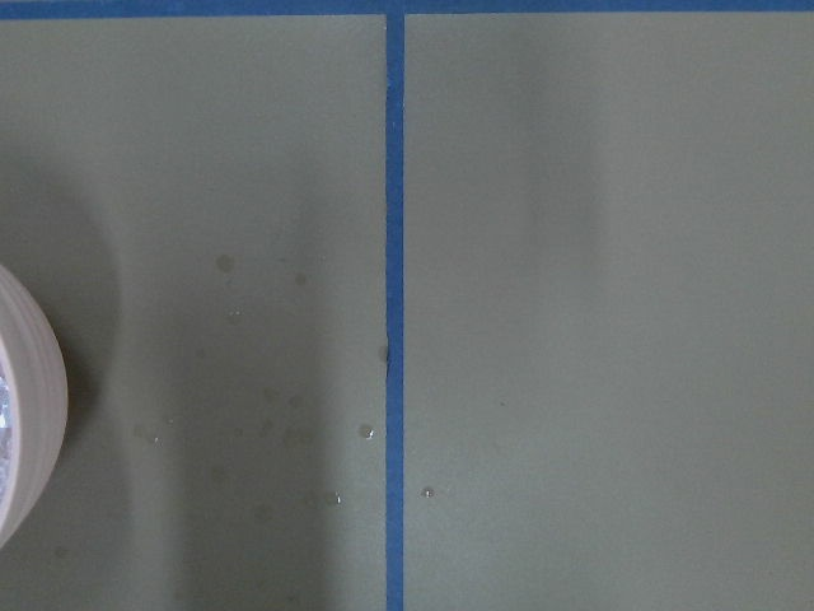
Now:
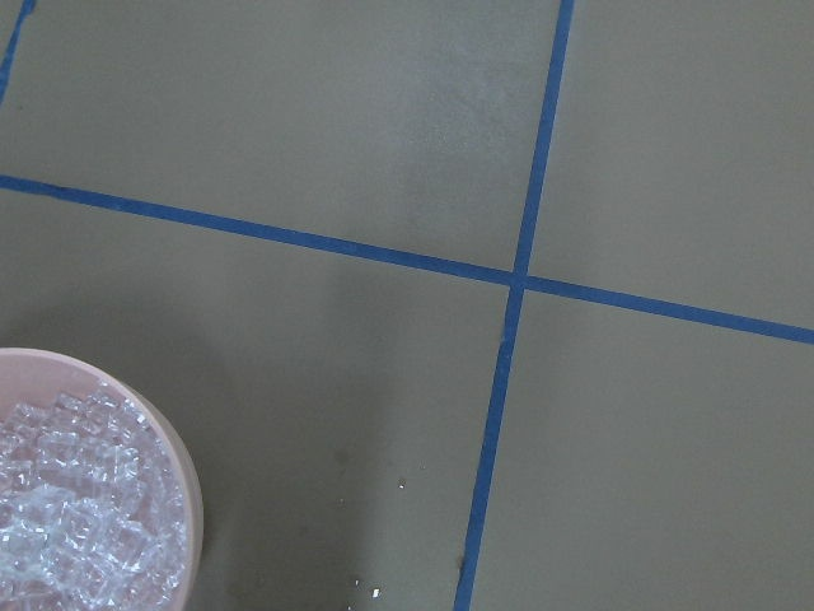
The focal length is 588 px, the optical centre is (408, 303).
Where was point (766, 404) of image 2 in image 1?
[721, 99]
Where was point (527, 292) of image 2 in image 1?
[407, 17]
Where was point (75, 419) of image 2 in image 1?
out of view
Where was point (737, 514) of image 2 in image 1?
[696, 238]
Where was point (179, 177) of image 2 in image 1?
out of view
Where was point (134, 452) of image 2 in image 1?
out of view
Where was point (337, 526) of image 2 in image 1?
[238, 340]
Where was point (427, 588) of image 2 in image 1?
[353, 386]
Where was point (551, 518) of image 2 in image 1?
[479, 284]
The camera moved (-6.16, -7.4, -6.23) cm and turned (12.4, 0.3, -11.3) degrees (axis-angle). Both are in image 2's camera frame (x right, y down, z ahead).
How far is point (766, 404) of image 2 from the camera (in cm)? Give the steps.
Same point in image 1: (721, 99)
Lens distortion: small
With the camera's turn undone = (721, 99) rotated by (-12.4, -0.3, 11.3) degrees = (726, 294)
Disparity in y = 294 - 404 = -110 px
Pixels from centre = 294 - 303 = -9 px
Depth = (focal length * move down - pixels from centre * move ahead) / disparity = (588 * (-7.4) - (-9) * (-6.23)) / (-110) = (-4351.2 - 56.07) / (-110) = -4407.27 / (-110) = 40.1 cm
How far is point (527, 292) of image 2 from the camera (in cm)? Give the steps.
Same point in image 1: (407, 17)
Lens distortion: small
With the camera's turn undone = (407, 17) rotated by (-12.4, -0.3, 11.3) degrees = (444, 165)
Disparity in y = 165 - 292 = -127 px
Pixels from centre = 165 - 303 = -138 px
Depth = (focal length * move down - pixels from centre * move ahead) / disparity = (588 * (-7.4) - (-138) * (-6.23)) / (-127) = (-4351.2 - 859.74) / (-127) = -5210.94 / (-127) = 41.0 cm
